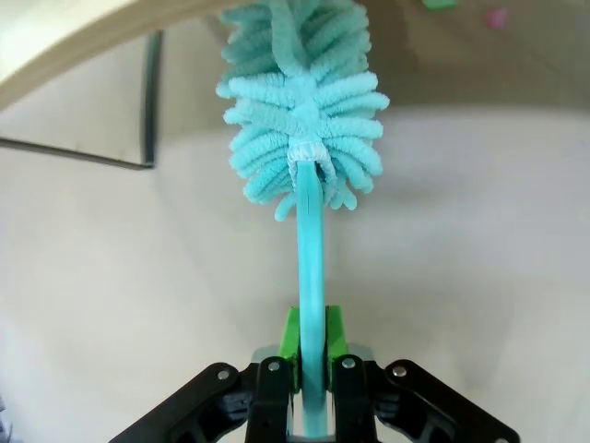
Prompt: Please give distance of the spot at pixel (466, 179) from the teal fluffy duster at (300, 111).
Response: roughly 5.1 inches

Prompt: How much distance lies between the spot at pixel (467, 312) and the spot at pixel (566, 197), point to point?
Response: roughly 4.3 inches

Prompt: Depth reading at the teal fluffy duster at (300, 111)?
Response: roughly 4.6 inches

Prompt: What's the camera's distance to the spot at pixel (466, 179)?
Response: roughly 7.5 inches

